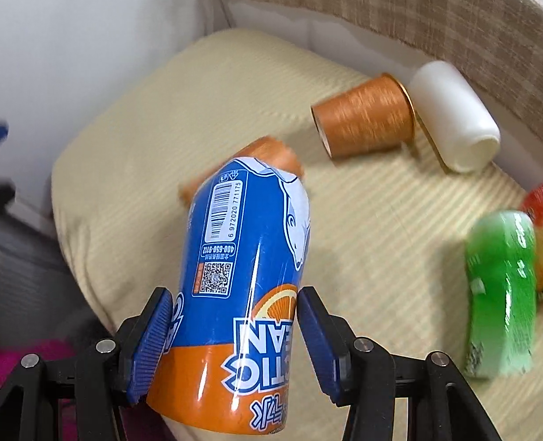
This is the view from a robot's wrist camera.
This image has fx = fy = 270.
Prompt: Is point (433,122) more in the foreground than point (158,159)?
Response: yes

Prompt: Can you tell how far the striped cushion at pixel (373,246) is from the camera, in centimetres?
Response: 20.4 centimeters

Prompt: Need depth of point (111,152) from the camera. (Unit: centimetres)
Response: 31.0 centimeters

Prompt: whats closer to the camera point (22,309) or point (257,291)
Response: point (257,291)

